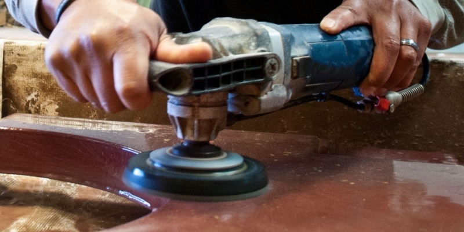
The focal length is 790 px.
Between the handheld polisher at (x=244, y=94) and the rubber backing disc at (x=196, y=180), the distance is 12.0 cm.
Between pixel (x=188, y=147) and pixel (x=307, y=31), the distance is 22.5 cm.
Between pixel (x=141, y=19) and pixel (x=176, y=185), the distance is 20.4 cm.
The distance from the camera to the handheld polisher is 97.0 cm.
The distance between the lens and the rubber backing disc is 94.2 cm.
